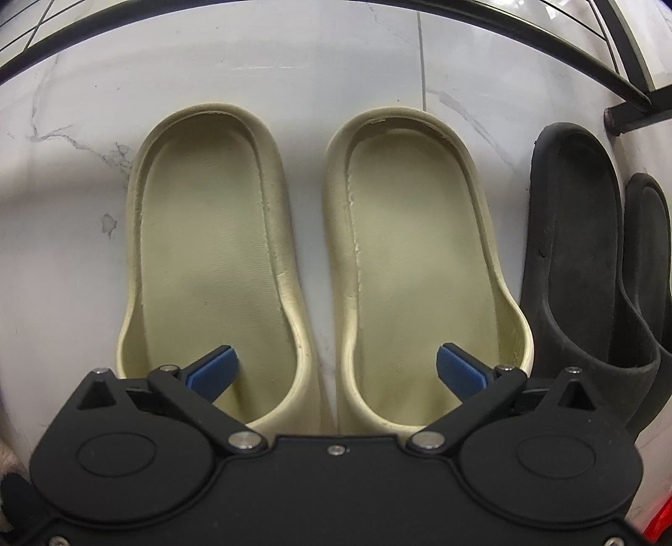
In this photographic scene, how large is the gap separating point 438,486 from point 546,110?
0.958 ft

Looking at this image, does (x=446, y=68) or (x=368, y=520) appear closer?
(x=368, y=520)

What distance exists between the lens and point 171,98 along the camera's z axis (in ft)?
0.551

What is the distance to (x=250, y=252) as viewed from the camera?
145 mm

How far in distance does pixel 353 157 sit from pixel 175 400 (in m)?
0.137

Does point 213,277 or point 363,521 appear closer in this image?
point 363,521

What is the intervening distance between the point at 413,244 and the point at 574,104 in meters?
0.249

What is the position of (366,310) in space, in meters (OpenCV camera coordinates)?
(0.014, 0.016, 0.149)

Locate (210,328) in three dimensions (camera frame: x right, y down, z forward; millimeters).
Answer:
(-61, 25, 140)

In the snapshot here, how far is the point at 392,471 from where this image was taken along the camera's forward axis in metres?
0.047

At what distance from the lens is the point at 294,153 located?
18.1 centimetres

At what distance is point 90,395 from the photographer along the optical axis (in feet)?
0.205

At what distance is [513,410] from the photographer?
0.073m

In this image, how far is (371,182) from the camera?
15.5 centimetres

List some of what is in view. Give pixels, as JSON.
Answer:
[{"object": "marble floor", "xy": [75, 201]}]

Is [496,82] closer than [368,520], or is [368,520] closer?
[368,520]

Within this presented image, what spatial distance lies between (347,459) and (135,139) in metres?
0.222

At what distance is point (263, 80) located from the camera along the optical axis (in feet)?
0.575
